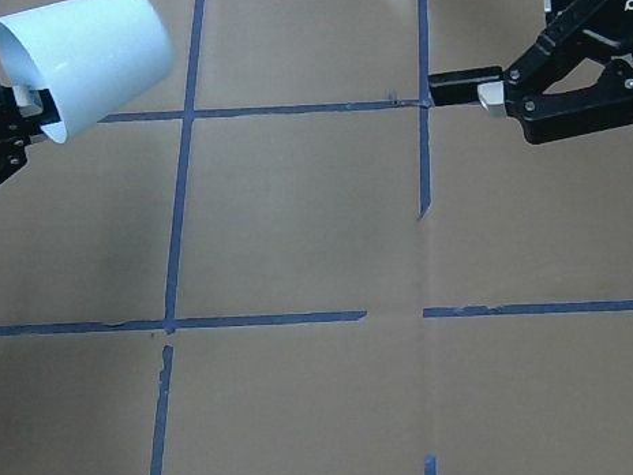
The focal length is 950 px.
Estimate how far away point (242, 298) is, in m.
0.901
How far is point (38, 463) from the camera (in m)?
0.841
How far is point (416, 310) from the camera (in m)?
0.886
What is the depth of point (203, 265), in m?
0.917
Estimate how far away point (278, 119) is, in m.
0.985
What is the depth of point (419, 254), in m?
0.908
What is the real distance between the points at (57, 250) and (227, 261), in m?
0.172
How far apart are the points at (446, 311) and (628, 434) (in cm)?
19.7
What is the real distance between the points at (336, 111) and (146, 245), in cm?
23.7
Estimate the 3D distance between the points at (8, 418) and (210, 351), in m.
0.190
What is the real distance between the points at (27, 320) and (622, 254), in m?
0.566
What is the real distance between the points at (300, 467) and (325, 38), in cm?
47.8
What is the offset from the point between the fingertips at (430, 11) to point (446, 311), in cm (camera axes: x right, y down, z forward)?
2.5, 15.0, 38.6
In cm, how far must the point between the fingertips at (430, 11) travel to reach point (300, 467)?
45.1
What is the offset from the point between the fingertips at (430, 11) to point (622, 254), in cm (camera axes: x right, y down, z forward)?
19.2, 9.6, 40.2
